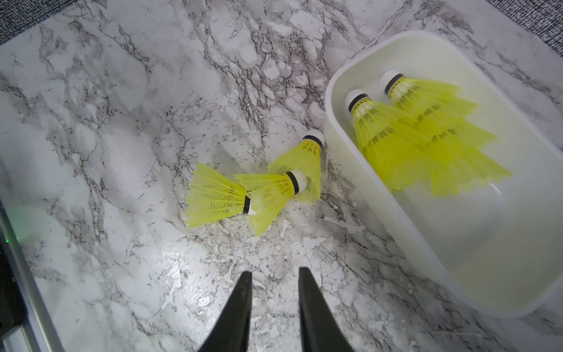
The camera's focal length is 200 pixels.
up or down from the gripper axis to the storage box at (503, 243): down
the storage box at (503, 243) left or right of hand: right
